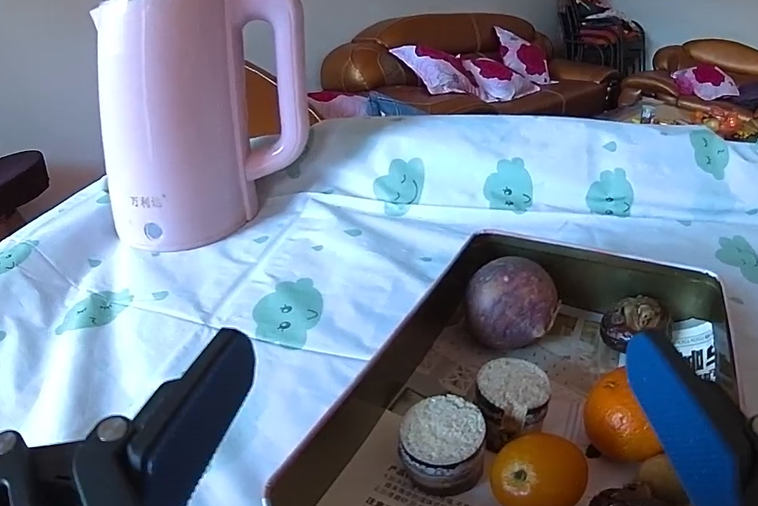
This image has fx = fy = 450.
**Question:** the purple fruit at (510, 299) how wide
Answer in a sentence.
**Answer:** The real width of the purple fruit at (510, 299) is roughly 4.8 centimeters.

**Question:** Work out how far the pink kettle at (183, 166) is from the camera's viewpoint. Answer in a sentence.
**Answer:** The z-distance from the camera to the pink kettle at (183, 166) is 31.2 centimeters.

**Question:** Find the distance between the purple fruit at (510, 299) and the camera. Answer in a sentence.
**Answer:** The estimated depth of the purple fruit at (510, 299) from the camera is 21.5 centimeters.

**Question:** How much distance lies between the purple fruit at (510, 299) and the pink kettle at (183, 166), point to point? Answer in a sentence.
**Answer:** The estimated distance from the pink kettle at (183, 166) to the purple fruit at (510, 299) is 26.5 centimeters.

